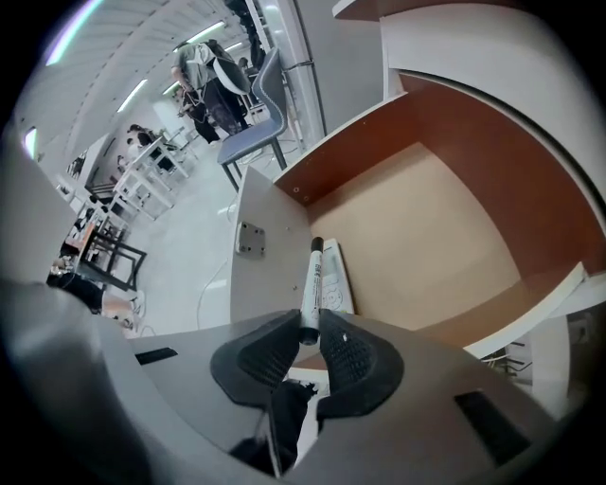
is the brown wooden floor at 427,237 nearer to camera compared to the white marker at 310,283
nope
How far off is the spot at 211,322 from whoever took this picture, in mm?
669
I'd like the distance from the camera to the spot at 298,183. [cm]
25.6
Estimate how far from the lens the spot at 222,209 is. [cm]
107.8
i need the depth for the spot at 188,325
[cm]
68.5
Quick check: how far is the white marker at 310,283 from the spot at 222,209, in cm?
122.8
